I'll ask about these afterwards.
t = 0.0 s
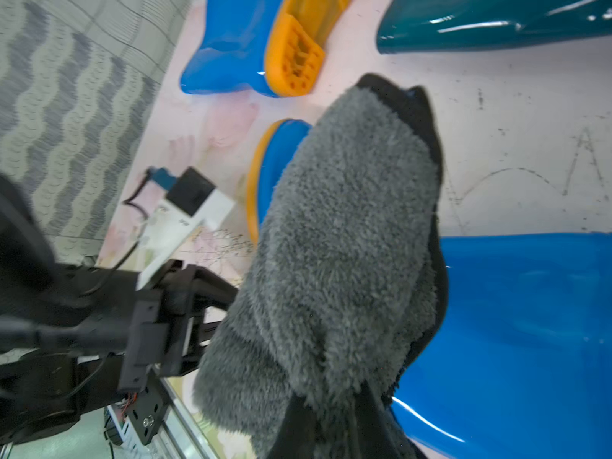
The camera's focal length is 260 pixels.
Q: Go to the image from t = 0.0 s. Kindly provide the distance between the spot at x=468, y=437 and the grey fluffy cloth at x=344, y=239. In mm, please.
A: 216
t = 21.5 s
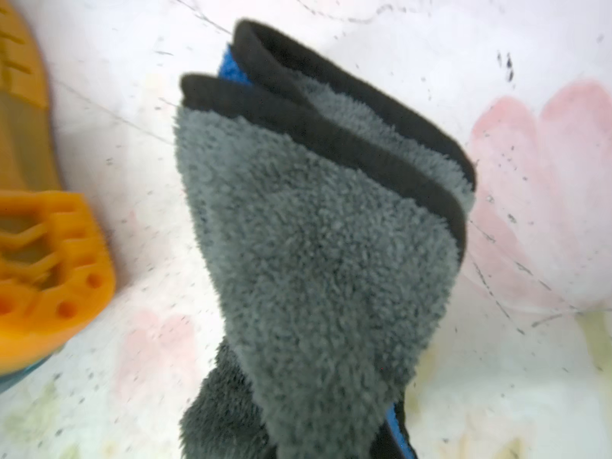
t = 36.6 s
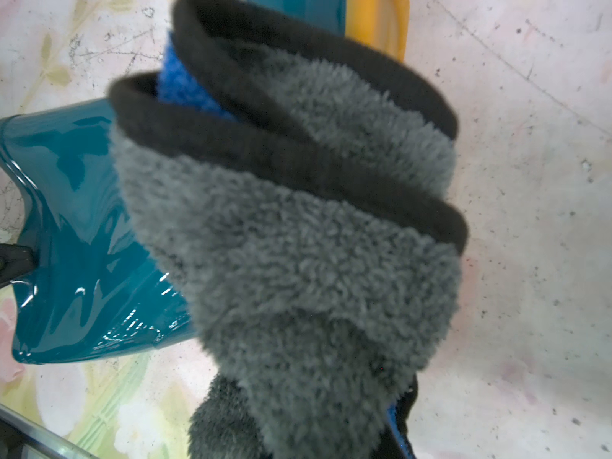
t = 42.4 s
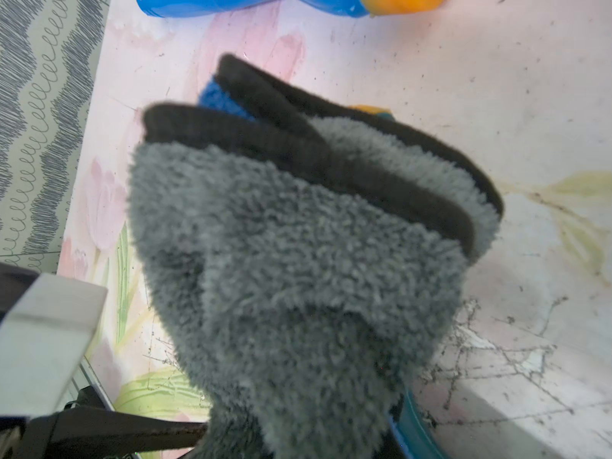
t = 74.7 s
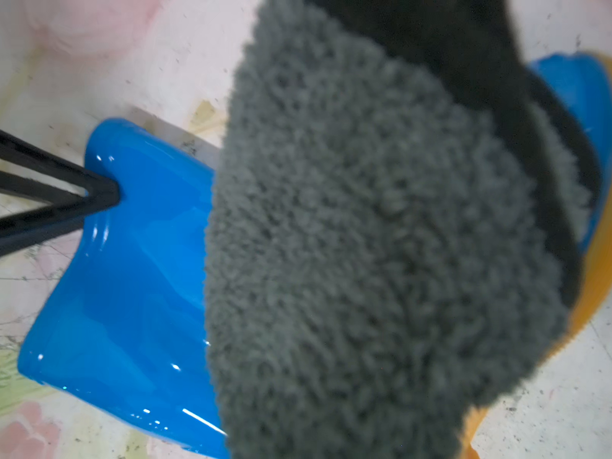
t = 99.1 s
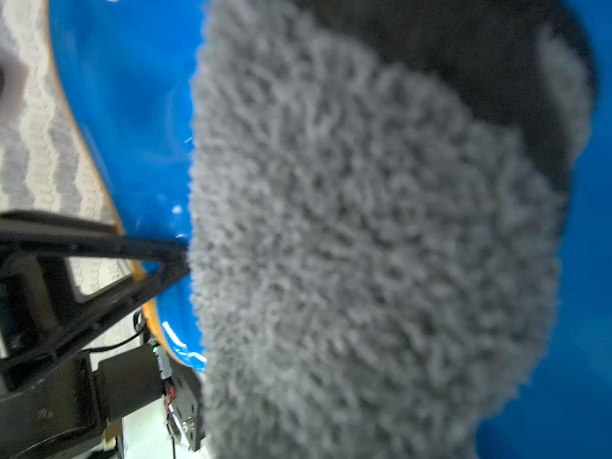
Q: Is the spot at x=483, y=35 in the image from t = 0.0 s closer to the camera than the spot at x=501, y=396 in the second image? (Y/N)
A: N
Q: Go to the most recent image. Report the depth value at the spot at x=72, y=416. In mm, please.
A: 263
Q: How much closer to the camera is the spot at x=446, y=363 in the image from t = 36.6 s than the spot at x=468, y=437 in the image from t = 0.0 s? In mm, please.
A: 56
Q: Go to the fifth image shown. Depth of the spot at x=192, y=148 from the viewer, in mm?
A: 190
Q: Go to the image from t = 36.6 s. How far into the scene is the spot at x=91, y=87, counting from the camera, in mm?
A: 220
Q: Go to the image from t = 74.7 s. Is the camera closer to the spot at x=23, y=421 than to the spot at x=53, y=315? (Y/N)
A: N
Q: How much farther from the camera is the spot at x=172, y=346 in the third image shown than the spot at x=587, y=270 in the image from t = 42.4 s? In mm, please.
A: 90
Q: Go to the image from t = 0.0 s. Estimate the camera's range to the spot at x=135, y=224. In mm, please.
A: 514
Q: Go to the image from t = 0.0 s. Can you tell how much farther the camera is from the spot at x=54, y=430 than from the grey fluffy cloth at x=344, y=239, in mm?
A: 261
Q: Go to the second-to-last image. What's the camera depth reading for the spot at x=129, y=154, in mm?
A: 161
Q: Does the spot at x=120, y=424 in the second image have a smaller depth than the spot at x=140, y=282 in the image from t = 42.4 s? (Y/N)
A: Y
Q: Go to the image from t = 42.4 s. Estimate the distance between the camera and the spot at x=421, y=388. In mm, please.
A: 135
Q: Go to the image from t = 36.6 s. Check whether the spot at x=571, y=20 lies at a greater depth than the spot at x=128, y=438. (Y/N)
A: N
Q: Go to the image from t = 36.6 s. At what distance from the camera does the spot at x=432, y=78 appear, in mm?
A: 138
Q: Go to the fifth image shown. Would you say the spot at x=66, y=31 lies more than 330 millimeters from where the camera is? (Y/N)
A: N
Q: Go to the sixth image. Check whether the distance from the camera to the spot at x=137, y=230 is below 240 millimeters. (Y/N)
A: Y
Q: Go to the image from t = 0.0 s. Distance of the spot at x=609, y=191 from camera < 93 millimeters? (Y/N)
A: N
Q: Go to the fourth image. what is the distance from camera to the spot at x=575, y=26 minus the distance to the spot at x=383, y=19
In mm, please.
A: -44
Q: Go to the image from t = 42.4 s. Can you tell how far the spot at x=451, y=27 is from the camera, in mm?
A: 128
